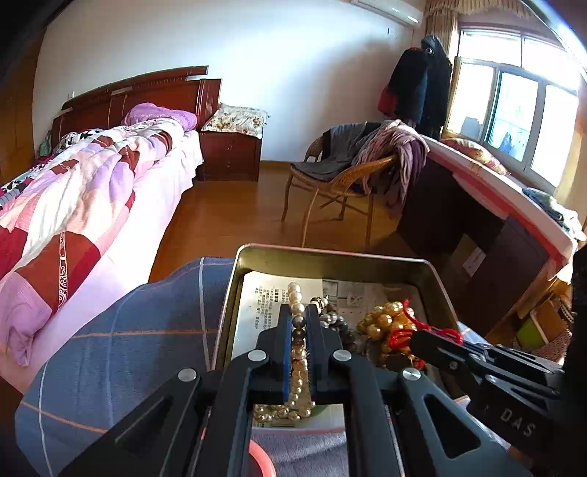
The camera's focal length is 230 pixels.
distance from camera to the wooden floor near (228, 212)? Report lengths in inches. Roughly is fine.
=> 59 in
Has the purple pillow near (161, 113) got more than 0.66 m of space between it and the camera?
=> yes
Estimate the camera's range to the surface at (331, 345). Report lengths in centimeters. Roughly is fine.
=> 9 cm
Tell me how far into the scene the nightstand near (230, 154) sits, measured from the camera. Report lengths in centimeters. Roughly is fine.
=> 172 cm
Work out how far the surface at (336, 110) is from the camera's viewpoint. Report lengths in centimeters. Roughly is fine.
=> 197 cm
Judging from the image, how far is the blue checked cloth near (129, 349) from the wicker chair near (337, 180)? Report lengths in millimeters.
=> 942 mm
